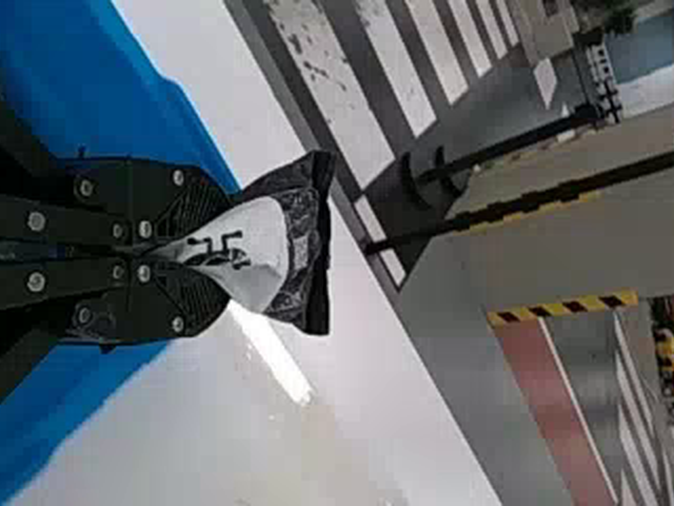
What's the spatial distance between the spot at (x=426, y=245) and the spot at (x=430, y=57)?
[a] 1.42 m
[b] 0.83 m
-> [a] 1.42 m
Does the spot at (x=580, y=435) appear closer to the camera than the spot at (x=504, y=180) in this picture?
[a] Yes
[b] No
-> [b] No
How much more distant than the spot at (x=426, y=245) is the spot at (x=430, y=57)?
[a] 1.27 m
[b] 4.67 m
[c] 0.66 m
[d] 2.43 m
-> [c] 0.66 m
If you stretched a string from the spot at (x=470, y=79) straight to the spot at (x=222, y=49), how long would it be?
[a] 7.52 m
[b] 16.06 m
[c] 3.52 m
-> [c] 3.52 m
Estimate how far the spot at (x=502, y=388) lies from the spot at (x=504, y=180) in the physical scene.
[a] 1.23 m
[b] 0.27 m
[c] 0.57 m
[d] 0.12 m
-> [a] 1.23 m
Depth to the spot at (x=502, y=388), please.
[a] 2.61 m
[b] 10.91 m
[c] 22.32 m
[d] 5.34 m
-> [a] 2.61 m
Is the spot at (x=222, y=49) located more distant from the camera compared to the spot at (x=470, y=79)?
[a] Yes
[b] No
-> [b] No
